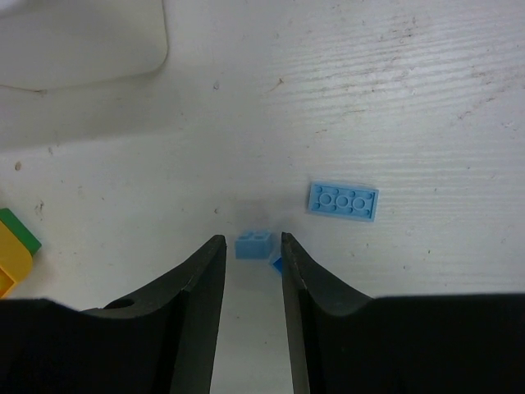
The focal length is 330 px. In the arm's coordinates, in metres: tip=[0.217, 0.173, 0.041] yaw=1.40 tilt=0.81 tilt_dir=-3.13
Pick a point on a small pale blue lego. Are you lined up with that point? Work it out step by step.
Small pale blue lego: pixel (256, 246)
Where the gripper would land if lowered vertically: (258, 235)
Gap right in the image ≈ -0.001 m
Gap up in the image ≈ -0.005 m
Image right, in the arm's axes = (cos(yaw), sin(yaw)) = (cos(1.40), sin(1.40)) = (0.170, 0.985)
Image up, in the arm's axes = (-sin(yaw), cos(yaw)) = (-0.985, 0.170)
Move = gap right × image right + gap up × image up = -0.001 × (0.170, 0.985) + (-0.005) × (-0.985, 0.170) = (0.005, -0.002) m
New position = tip + move = (0.217, 0.173) + (0.005, -0.002) = (0.222, 0.171) m
Length of the move = √(0.005² + (-0.002)²) = 0.005 m
Lined up (within 0.02 m)? 0.005 < 0.02, so yes
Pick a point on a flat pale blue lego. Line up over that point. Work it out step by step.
Flat pale blue lego: pixel (344, 201)
Where the gripper would land if lowered vertically: (258, 235)
Gap right in the image ≈ 0.042 m
Gap up in the image ≈ 0.017 m
Image right, in the arm's axes = (cos(yaw), sin(yaw)) = (cos(1.40), sin(1.40)) = (0.170, 0.985)
Image up, in the arm's axes = (-sin(yaw), cos(yaw)) = (-0.985, 0.170)
Move = gap right × image right + gap up × image up = 0.042 × (0.170, 0.985) + 0.017 × (-0.985, 0.170) = (-0.010, 0.044) m
New position = tip + move = (0.217, 0.173) + (-0.010, 0.044) = (0.207, 0.217) m
Length of the move = √((-0.010)² + 0.044²) = 0.045 m
Already lined up (within 0.02 m)? 0.045 ≥ 0.02, so no
